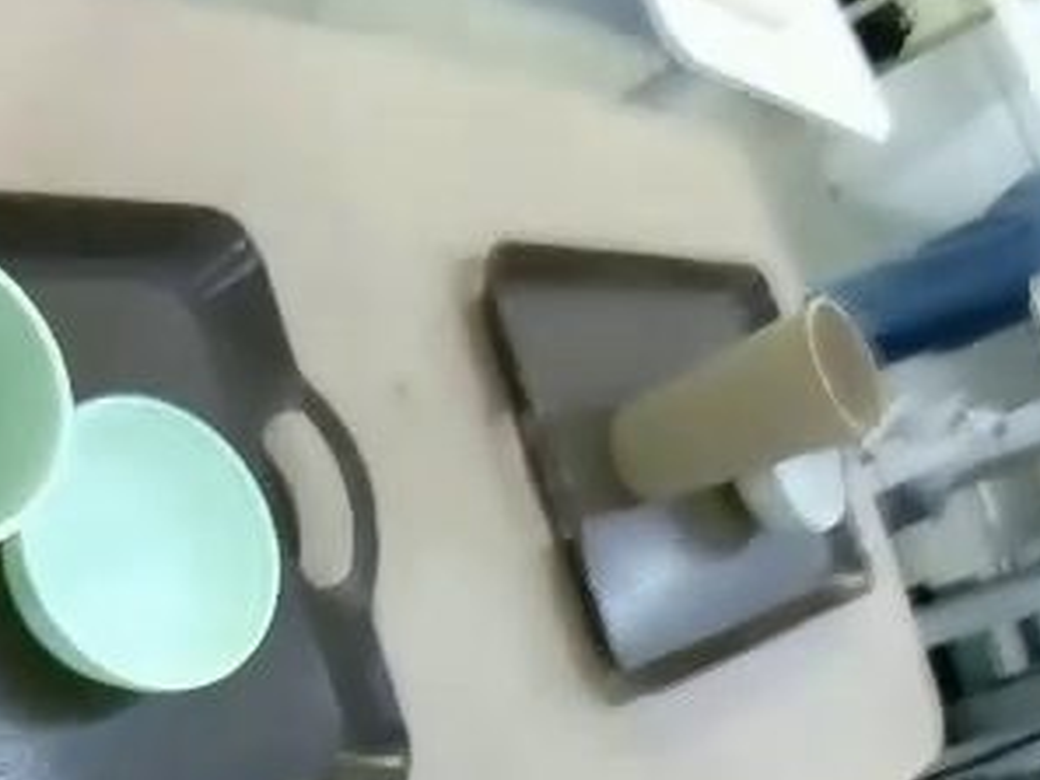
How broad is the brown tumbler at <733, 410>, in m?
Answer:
The span of the brown tumbler at <733, 410> from edge to edge is 0.072m.
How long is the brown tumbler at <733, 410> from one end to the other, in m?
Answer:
From one end to the other, the brown tumbler at <733, 410> is roughly 0.174m.
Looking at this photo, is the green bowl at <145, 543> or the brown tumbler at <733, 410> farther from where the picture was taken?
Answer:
Measured from the camera, the farther of the green bowl at <145, 543> and the brown tumbler at <733, 410> is the brown tumbler.
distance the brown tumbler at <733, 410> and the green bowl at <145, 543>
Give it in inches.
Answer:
The brown tumbler at <733, 410> and the green bowl at <145, 543> are 15.3in apart.
